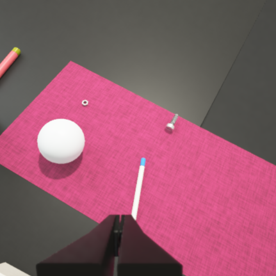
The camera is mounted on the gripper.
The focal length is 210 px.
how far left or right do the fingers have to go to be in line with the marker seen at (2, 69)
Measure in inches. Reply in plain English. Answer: The TCP must translate sideways to align with the marker seen at (2, 69), by 9.3 inches to the left.
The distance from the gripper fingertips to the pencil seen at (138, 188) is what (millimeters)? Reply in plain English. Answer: The pencil seen at (138, 188) is located 191 millimeters from the end effector's fingertips.
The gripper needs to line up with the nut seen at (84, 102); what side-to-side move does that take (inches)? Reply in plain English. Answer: The arm's lateral step to align the jaws with the nut seen at (84, 102) is 3.4 inches to the left.
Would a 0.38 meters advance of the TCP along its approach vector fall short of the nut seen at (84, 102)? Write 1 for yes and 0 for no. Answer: 0
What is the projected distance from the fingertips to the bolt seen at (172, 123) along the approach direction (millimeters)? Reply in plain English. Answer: Along the tool axis, the bolt seen at (172, 123) sits beyond the tool tip by 251 millimeters.
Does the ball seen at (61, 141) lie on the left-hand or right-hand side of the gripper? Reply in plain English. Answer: Horizontally, the ball seen at (61, 141) is offset from the gripper to the left.
